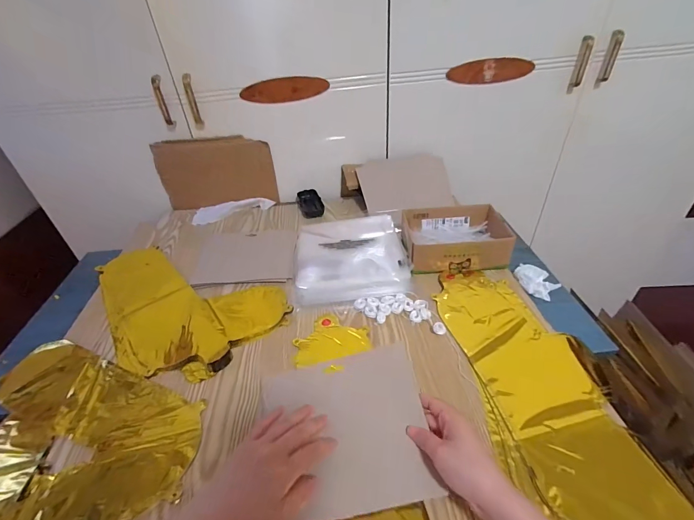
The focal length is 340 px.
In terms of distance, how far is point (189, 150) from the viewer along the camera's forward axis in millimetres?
800

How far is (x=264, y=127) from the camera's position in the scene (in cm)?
77.8

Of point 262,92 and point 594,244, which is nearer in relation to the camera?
point 262,92

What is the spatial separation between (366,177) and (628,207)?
100.9 cm

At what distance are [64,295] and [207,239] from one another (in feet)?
0.963

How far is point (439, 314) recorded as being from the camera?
573mm

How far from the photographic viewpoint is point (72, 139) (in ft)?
3.176

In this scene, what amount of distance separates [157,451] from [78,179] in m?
0.951

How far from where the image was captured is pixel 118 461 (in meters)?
0.414

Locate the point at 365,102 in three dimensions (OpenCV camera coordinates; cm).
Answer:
(4.3, -37.4, 79.0)

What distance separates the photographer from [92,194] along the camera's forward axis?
3.420 ft

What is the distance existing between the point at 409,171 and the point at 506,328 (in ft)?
1.599

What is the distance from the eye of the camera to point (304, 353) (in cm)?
52.8

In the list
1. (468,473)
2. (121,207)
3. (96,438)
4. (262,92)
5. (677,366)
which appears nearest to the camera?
(468,473)

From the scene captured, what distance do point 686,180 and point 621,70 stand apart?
15.85 inches

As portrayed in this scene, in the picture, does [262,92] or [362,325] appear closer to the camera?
[362,325]

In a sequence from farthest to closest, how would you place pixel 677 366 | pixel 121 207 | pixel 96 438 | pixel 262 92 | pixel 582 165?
pixel 582 165 → pixel 121 207 → pixel 262 92 → pixel 677 366 → pixel 96 438

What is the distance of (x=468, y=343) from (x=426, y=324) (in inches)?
2.63

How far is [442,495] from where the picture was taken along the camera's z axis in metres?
0.381

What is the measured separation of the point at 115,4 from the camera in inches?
37.47

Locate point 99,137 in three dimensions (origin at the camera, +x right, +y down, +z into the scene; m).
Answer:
(-0.777, -0.385, 1.028)

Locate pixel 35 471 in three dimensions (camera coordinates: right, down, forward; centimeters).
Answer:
(-37.6, 25.4, 40.9)

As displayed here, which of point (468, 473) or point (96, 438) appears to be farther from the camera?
point (96, 438)
